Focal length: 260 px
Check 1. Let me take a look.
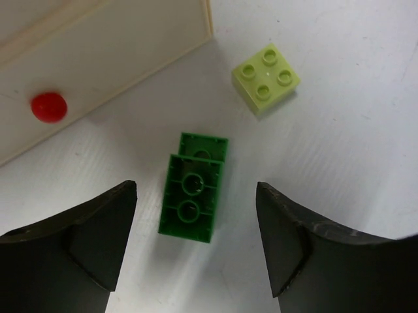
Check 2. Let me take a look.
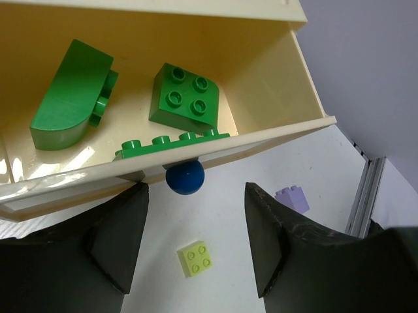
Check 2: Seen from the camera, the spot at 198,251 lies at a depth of 30.9 cm.
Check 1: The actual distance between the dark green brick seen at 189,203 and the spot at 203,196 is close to 0.9 cm.
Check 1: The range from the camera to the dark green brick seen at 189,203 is 15.3 cm.
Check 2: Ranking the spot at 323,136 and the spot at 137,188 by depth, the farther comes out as the spot at 323,136.
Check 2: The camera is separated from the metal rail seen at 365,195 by 54.6 cm.
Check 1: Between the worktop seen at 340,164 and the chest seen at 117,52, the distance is 15.7 cm.
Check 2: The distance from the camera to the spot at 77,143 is 15.1 cm.
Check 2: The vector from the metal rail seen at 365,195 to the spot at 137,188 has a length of 56.8 cm.
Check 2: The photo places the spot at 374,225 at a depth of 52.4 cm.
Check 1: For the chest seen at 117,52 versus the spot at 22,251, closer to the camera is the spot at 22,251.
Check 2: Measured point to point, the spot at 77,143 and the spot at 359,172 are 58.4 cm apart.
